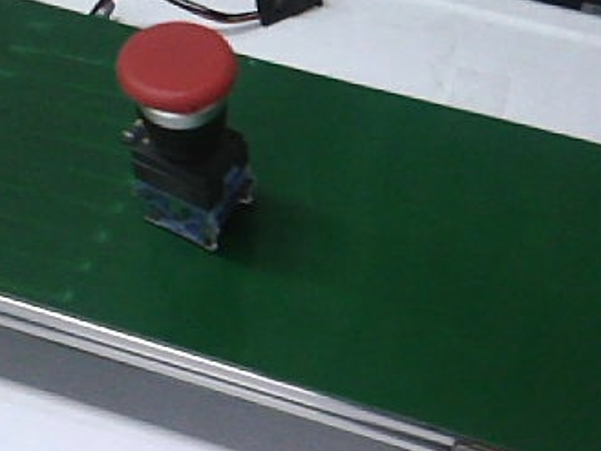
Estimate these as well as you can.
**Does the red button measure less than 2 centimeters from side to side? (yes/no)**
no

